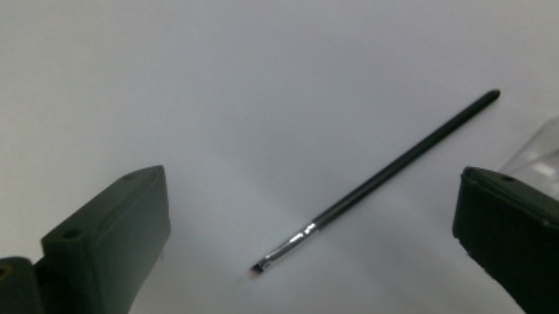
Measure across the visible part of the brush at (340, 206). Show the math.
True size ~ 15.2 cm
Edges: (250, 273), (499, 90)
Size in the image = sqrt((499 - 250)**2 + (273 - 90)**2) = 309 px
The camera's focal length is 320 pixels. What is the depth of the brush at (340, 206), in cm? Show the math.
Distance from the camera = focal length * true size / size in the image = 320 * 15.2 / 309 = 15.7 cm
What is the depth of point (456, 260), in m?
0.14
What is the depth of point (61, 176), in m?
0.17
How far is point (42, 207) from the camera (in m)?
0.17
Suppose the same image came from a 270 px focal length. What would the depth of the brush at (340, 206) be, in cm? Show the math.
Distance from the camera = focal length * true size / size in the image = 270 * 15.2 / 309 = 13.3 cm
